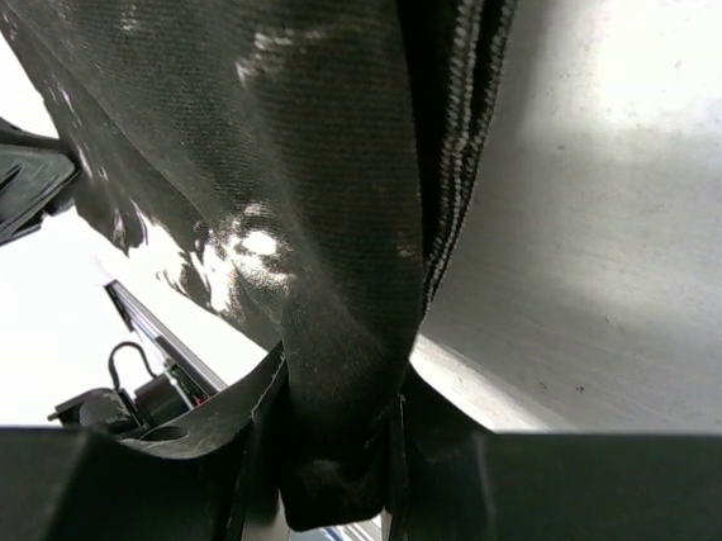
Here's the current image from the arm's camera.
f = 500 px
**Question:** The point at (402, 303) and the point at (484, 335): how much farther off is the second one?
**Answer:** ~4.5 cm

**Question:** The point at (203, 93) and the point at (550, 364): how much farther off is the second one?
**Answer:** ~2.3 cm

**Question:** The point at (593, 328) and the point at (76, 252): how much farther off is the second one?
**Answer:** ~70.0 cm

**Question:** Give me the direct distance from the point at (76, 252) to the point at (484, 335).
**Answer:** ~83.5 cm

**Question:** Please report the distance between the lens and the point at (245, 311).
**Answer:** ~16.1 cm

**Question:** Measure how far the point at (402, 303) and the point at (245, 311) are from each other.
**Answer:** ~9.0 cm

